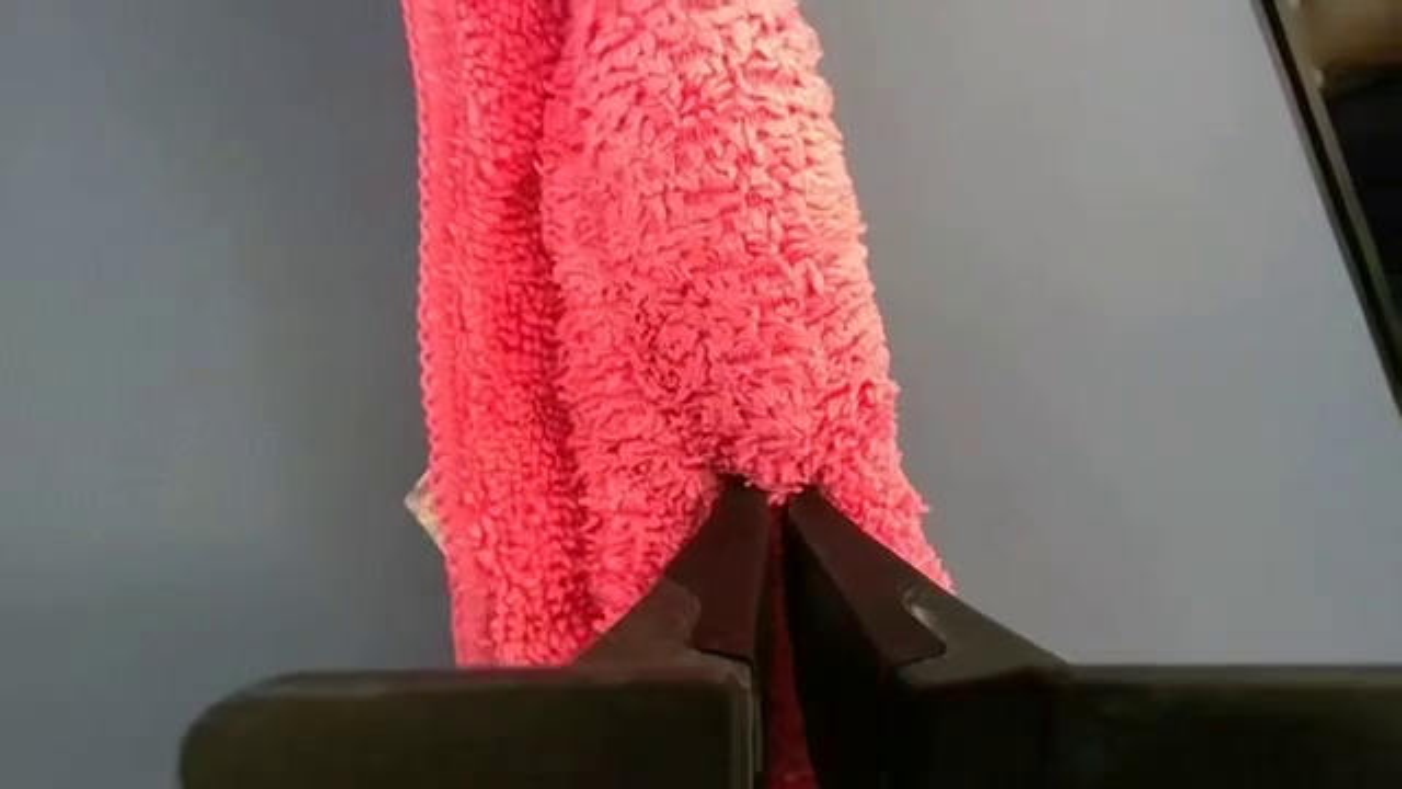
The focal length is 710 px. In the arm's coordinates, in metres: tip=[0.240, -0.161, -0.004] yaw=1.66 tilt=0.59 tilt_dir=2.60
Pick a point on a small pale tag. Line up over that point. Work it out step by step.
Small pale tag: at (421, 509)
Going straight down, the gripper lands at: (710, 519)
Offset right in the picture ≈ -0.051 m
Offset up in the picture ≈ 0.003 m
Picture right, in the arm's axes = (cos(yaw), sin(yaw)) = (cos(1.66), sin(1.66)) = (-0.089, 0.996)
Picture up, in the arm's axes = (-sin(yaw), cos(yaw)) = (-0.996, -0.089)
Move = offset right · picture right + offset up · picture up = -0.051 · (-0.089, 0.996) + 0.003 · (-0.996, -0.089) = (0.002, -0.051) m
Goal = tip + move = (0.240, -0.161) + (0.002, -0.051) = (0.242, -0.212) m
Length of the move = √(0.002² + (-0.051)²) = 0.051 m
Lined up already (within 0.02 m)? 0.051 ≥ 0.02, so no
